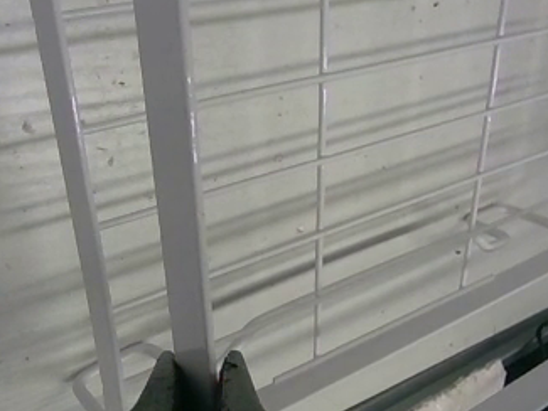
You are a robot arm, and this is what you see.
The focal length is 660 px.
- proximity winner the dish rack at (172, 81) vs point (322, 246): the dish rack at (172, 81)
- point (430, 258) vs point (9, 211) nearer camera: point (9, 211)
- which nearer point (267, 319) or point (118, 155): point (118, 155)
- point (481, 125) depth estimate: 33.2 cm
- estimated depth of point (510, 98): 34.1 cm
